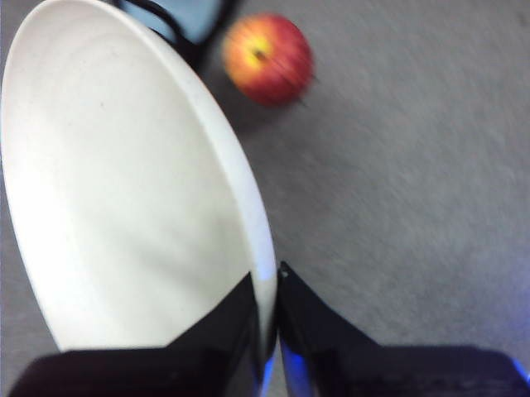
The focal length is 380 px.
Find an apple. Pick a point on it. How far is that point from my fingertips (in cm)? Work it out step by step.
Where the fingertips would meet: pixel (270, 275), depth ≈ 13.3 cm
Apple: pixel (267, 57), depth ≈ 30.0 cm
Ahead = object depth - fingertip depth = 30.0 - 13.3 = 16.7 cm
Right of the fingertips ≈ -0.3 cm
Down from the fingertips ≈ -14.0 cm
Total distance = sqrt(ahead^2 + right^2 + down^2) = sqrt(16.7^2 + (-0.3)^2 + (-14.0)^2) = 21.8 cm
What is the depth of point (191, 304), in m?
0.173
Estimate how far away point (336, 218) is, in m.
0.322
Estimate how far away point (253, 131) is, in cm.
36.3
